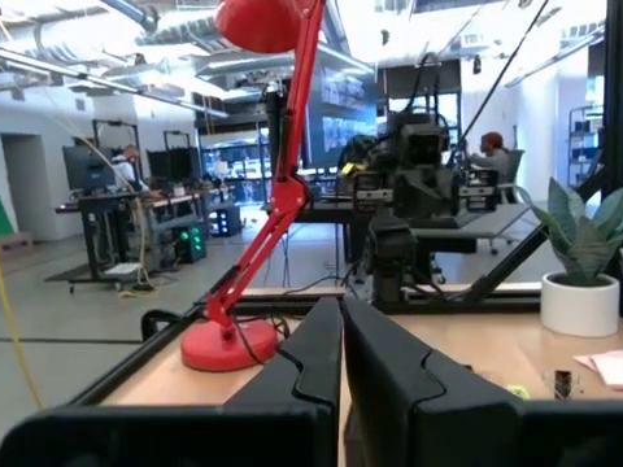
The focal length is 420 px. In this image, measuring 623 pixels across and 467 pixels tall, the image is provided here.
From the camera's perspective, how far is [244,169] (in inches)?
200.77

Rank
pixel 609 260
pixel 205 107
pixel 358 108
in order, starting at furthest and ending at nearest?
pixel 205 107
pixel 358 108
pixel 609 260

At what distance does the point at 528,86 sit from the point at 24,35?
5.43 metres

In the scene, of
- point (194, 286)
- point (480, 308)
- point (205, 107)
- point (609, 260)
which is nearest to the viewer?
point (609, 260)

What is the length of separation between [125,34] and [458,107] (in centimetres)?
365.7

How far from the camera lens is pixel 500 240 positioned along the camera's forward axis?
115.7 cm

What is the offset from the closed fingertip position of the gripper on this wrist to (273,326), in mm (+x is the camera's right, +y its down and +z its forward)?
(-67, 125, 544)

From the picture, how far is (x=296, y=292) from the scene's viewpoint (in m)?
0.84

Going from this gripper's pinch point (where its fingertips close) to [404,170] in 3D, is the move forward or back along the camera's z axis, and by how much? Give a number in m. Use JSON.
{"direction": "forward", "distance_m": 0.422}

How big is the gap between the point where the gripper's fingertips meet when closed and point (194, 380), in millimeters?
502

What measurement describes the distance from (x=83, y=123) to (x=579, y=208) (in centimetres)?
589.8

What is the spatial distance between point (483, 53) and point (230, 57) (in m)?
2.95

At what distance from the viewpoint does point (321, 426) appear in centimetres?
3.6

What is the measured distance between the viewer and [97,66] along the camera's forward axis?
4.96 metres

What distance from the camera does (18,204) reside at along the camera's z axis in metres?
5.37

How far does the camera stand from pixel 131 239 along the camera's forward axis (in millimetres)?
4414

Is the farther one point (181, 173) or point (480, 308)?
point (181, 173)

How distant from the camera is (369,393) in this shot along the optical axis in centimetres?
7.8

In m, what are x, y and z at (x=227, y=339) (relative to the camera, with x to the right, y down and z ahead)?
(-0.121, 0.152, 0.599)

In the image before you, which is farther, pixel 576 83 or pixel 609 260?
pixel 576 83

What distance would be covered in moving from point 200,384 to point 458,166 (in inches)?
17.10

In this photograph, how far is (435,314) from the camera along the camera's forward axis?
0.72 meters

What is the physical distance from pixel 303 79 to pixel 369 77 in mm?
1491

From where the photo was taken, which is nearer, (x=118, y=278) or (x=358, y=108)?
(x=358, y=108)

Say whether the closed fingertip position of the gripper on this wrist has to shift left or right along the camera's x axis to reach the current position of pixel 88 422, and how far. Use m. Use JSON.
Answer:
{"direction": "left", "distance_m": 0.025}

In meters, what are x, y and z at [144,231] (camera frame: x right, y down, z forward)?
(-1.703, -0.018, 4.226)

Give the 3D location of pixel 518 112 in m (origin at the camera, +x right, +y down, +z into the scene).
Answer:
(2.293, -1.345, 4.727)
